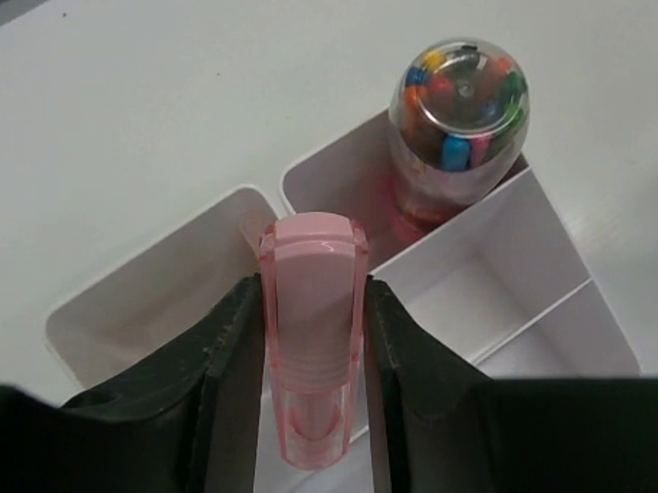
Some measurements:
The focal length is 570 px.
Query: I want to know the distance between the gripper fingertips and the white organiser at <552, 245>. Use meters.
Result: 0.145 m
Query: Locate the pastel pink pen with one point.
Result: <311, 336>
